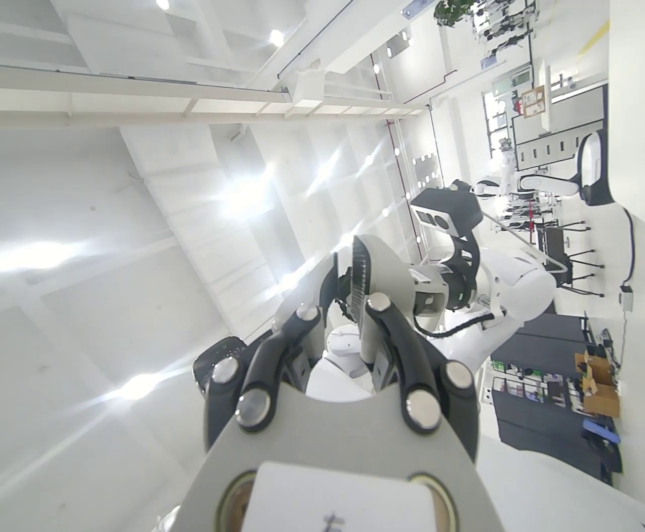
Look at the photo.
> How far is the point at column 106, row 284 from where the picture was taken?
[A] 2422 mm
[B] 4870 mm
A
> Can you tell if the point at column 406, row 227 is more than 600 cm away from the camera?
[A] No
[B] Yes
B
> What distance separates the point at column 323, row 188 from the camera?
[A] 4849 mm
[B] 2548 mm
A
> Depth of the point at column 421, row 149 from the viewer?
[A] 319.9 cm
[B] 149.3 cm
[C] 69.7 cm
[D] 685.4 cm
D
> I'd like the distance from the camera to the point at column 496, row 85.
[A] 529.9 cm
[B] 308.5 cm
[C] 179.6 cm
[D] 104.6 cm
A
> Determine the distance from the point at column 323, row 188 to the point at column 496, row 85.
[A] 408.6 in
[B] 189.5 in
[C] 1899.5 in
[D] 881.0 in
B
